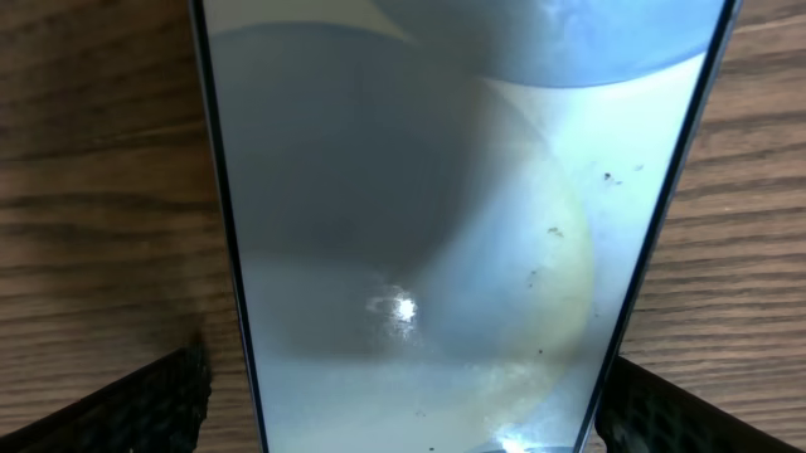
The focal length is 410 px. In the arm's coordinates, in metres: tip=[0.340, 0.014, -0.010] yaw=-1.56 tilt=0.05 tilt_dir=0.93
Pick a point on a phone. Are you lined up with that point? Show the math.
Phone: at (451, 136)
Where the gripper would land: (400, 372)
Gap right in the image ≈ 0.010 m
Gap up in the image ≈ 0.055 m
Image right, in the arm's axes = (cos(yaw), sin(yaw)) = (cos(-1.56), sin(-1.56)) = (0.011, -1.000)
Image up, in the arm's axes = (-sin(yaw), cos(yaw)) = (1.000, 0.011)
Move = gap right × image right + gap up × image up = 0.010 × (0.011, -1.000) + 0.055 × (1.000, 0.011) = (0.055, -0.009) m
Goal = tip + move = (0.340, 0.014) + (0.055, -0.009) = (0.395, 0.005) m
Distance to move = √(0.055² + (-0.009)²) = 0.056 m
Lined up (within 0.02 m)? 0.056 ≥ 0.02, so no
